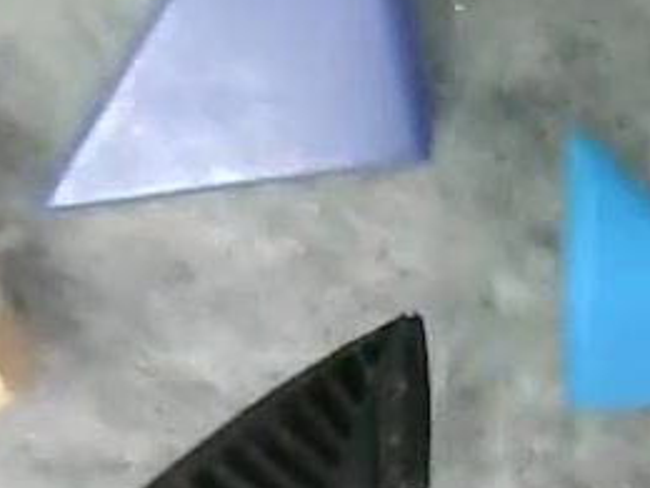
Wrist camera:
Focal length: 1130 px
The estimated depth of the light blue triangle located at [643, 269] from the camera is 12.7cm.
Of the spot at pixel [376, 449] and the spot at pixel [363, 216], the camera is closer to the spot at pixel [376, 449].
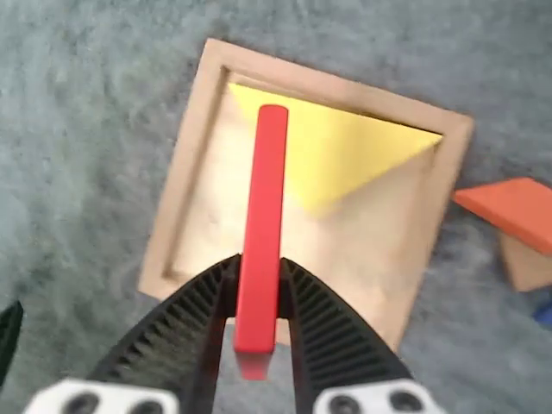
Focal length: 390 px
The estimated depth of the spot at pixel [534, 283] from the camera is 17.2cm.
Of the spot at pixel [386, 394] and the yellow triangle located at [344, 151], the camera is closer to the spot at pixel [386, 394].
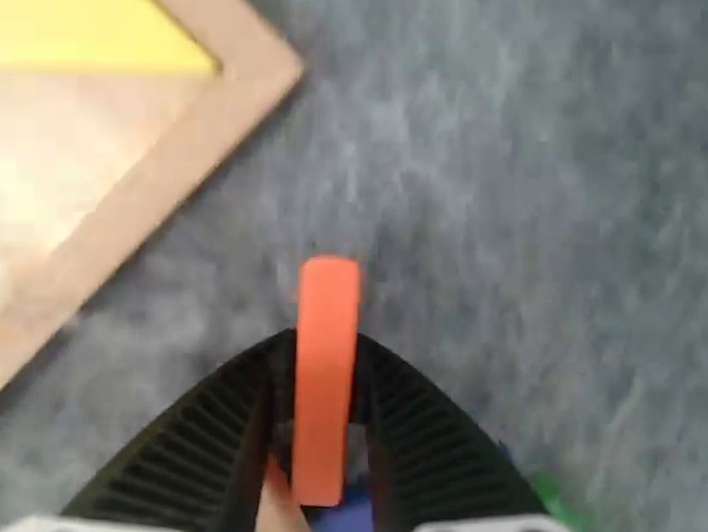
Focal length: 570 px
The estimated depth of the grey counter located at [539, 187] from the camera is 11.9cm.
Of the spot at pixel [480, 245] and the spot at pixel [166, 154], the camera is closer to the spot at pixel [166, 154].
